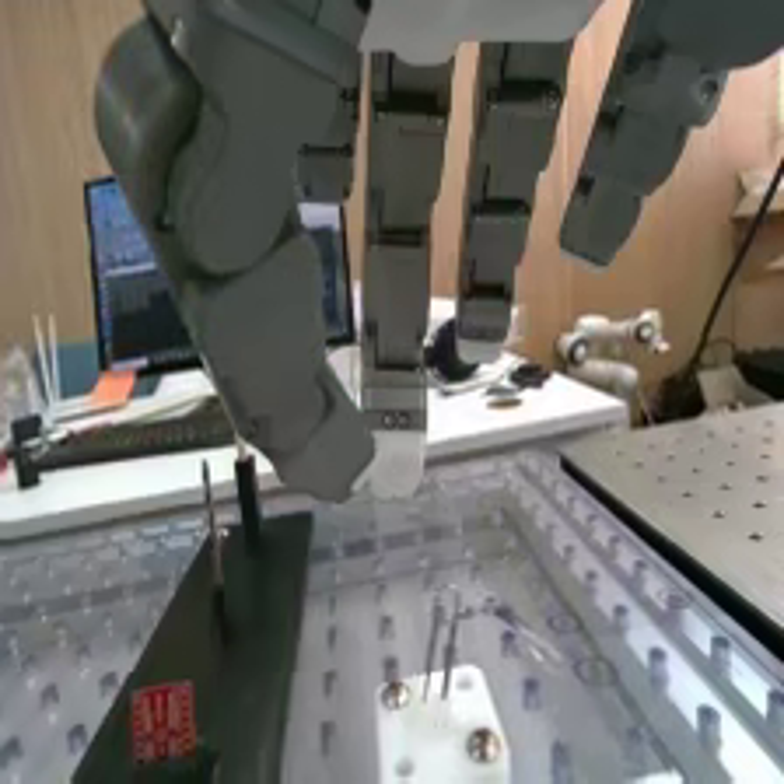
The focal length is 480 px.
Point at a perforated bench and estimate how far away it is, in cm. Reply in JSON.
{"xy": [358, 603], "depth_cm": 23.4}
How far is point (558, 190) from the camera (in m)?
2.543
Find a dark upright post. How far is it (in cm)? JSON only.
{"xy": [250, 491], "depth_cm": 28.4}
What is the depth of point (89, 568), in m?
0.306
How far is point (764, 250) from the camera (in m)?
2.721
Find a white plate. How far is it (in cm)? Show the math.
Position in the image: (439, 726)
Edge pixels: (380, 729), (499, 723)
Span in pixels = √((499 − 380)² + (729 − 723)²) = 119 px
Physical span ≈ 3.9 cm
Depth = focal length × physical span / span in pixels = 480 × 3.9 / 119 = 15.7 cm
